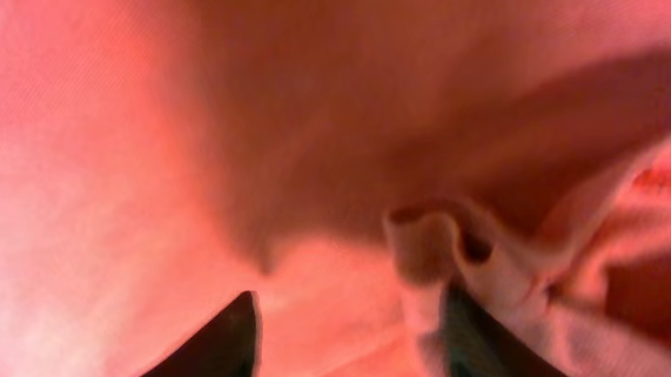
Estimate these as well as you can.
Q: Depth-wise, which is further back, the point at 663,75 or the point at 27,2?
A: The point at 27,2
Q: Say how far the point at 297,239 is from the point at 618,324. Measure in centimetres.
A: 8.3 cm
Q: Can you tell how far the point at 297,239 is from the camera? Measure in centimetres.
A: 10.8 cm
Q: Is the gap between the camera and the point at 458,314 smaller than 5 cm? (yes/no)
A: No
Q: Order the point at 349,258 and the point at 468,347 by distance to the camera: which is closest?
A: The point at 468,347
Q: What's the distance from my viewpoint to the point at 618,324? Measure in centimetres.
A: 9.0 cm
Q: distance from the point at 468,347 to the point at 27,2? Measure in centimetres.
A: 14.2 cm
